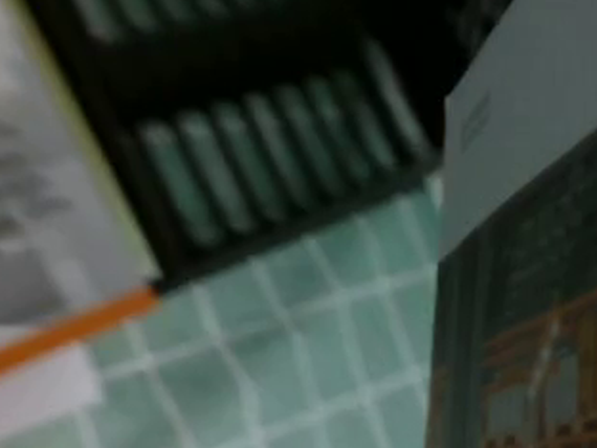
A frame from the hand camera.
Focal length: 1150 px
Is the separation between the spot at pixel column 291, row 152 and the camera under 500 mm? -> no
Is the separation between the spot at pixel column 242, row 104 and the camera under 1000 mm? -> yes
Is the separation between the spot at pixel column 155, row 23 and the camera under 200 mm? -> no
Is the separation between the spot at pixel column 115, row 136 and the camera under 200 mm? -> no
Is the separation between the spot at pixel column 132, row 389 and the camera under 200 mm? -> no
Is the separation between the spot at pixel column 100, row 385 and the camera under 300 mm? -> no
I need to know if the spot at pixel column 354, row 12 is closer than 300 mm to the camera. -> no
